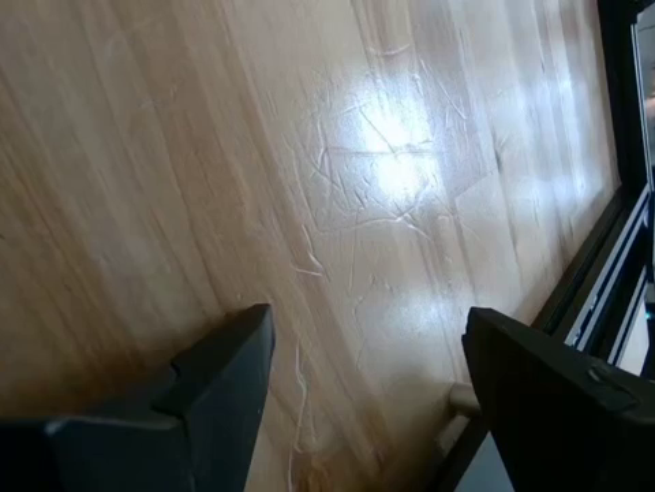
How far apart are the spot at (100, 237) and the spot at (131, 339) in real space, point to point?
0.021 meters
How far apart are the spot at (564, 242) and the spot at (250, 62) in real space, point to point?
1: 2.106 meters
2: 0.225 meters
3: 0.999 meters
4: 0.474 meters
2
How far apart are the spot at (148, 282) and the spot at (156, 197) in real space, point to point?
0.017 meters
